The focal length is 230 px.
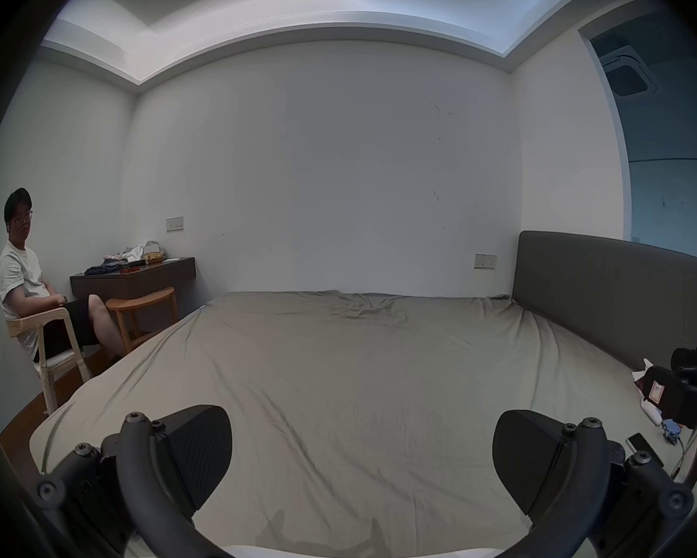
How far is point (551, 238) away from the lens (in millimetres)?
990

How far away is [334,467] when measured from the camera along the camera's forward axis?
1.075 feet

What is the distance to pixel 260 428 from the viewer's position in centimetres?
40.9

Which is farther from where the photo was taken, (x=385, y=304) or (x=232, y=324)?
(x=385, y=304)

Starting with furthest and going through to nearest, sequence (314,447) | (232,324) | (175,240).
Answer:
1. (175,240)
2. (232,324)
3. (314,447)

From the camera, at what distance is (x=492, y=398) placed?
48.1 centimetres

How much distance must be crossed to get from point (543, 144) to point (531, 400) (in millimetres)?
1533

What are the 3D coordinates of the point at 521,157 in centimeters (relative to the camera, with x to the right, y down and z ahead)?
(122.9, -91.3, 124.1)

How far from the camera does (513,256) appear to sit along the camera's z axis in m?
1.378

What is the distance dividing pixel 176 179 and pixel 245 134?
2.016 ft

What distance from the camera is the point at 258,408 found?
468 mm

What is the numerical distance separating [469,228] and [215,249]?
1.687m

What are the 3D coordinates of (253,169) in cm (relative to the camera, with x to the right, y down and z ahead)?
(-60.5, -69.6, 131.0)

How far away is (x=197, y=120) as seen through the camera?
1218 millimetres

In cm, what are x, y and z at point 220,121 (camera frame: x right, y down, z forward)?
(-89.3, -109.4, 123.0)

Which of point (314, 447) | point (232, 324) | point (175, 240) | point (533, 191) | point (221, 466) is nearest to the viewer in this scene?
point (221, 466)

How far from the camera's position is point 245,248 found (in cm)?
141.5

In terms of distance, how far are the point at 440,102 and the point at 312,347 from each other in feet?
5.436

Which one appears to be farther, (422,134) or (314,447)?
(422,134)

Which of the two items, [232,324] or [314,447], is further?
[232,324]

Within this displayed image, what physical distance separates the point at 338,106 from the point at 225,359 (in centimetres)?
149.8

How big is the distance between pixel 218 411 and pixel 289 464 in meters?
0.379

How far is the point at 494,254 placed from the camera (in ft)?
4.542
